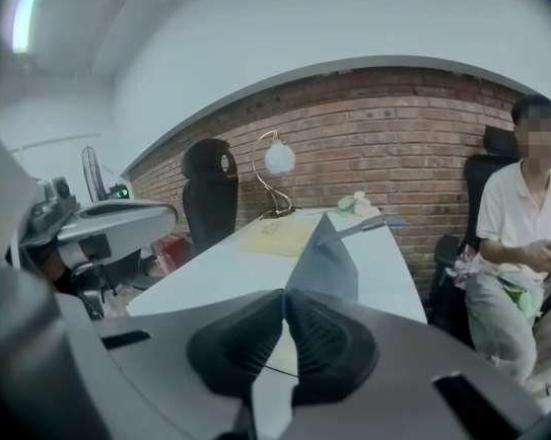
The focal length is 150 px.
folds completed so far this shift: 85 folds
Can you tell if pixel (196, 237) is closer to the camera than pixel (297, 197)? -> Yes
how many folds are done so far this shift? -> 85 folds done
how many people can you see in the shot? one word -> One
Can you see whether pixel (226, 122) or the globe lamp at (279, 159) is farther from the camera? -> Pixel (226, 122)
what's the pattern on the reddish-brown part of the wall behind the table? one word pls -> Brick
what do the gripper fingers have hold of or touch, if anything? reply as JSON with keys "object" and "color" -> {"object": "thin flat sheet or panel", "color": "grey"}
